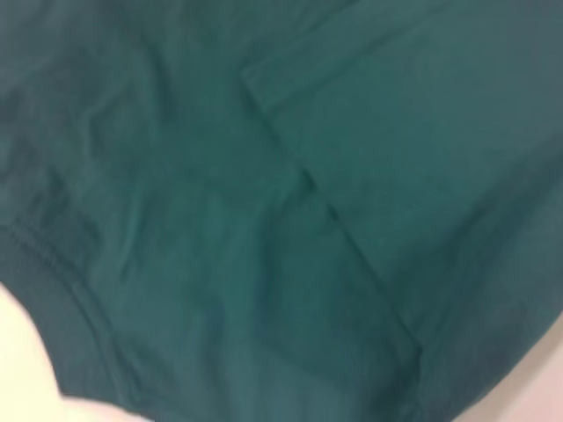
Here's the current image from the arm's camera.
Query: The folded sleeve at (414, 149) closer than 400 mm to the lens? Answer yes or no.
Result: Yes.
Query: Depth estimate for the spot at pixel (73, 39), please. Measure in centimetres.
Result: ~24.6 cm.
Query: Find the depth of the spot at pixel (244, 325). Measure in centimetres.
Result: ~21.1 cm.
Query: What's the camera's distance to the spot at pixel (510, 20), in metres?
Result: ~0.223 m.
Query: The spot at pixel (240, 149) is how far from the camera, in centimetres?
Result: ~22.8 cm.
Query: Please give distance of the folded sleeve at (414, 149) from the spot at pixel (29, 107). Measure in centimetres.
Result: ~17.0 cm.
